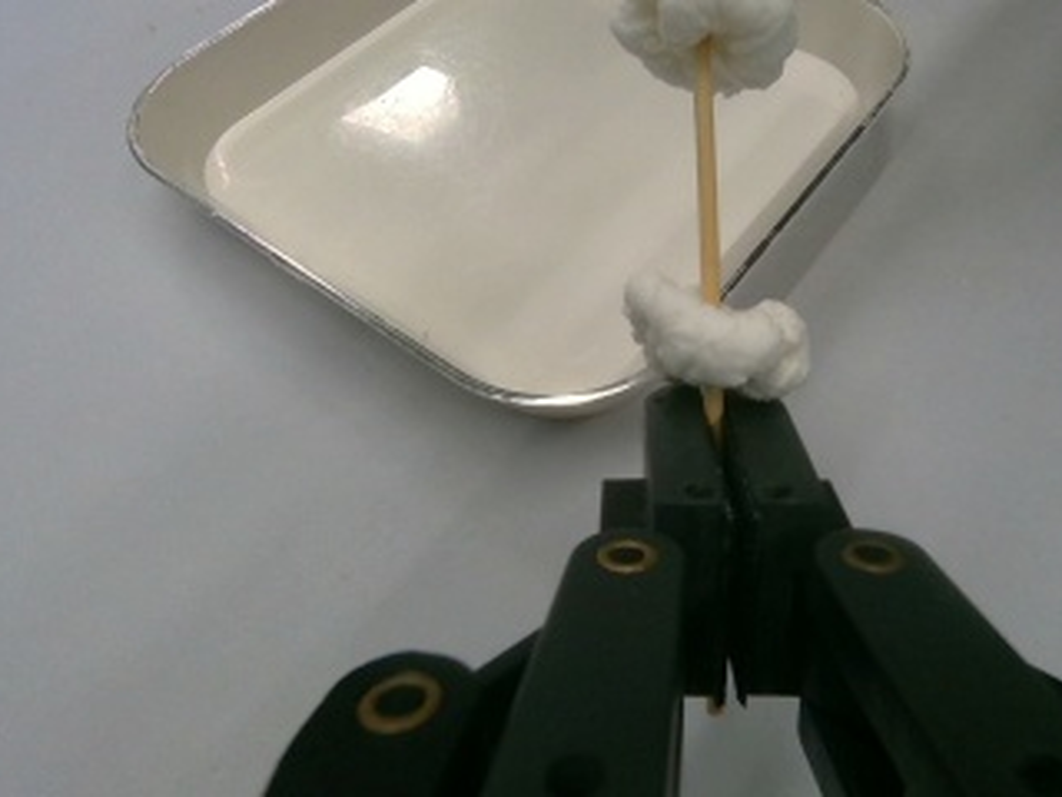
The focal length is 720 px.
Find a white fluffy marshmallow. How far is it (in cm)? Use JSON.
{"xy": [718, 347], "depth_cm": 7.8}
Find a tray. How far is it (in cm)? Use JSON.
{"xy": [436, 144], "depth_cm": 18.6}
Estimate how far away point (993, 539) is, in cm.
13.4
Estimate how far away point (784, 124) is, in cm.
18.8
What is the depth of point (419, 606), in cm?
12.9
